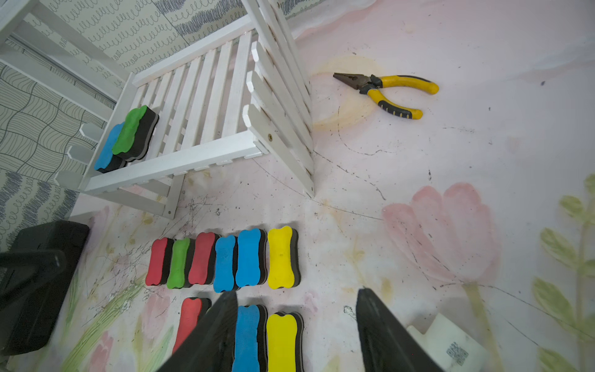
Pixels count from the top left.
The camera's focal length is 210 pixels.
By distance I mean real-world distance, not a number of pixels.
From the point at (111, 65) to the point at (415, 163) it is 485 millimeters.
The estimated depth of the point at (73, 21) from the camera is 548 millimeters.
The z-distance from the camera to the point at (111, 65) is 339 millimeters.
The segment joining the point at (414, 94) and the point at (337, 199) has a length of 180 millimeters.
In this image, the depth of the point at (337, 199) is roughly 287 millimeters.
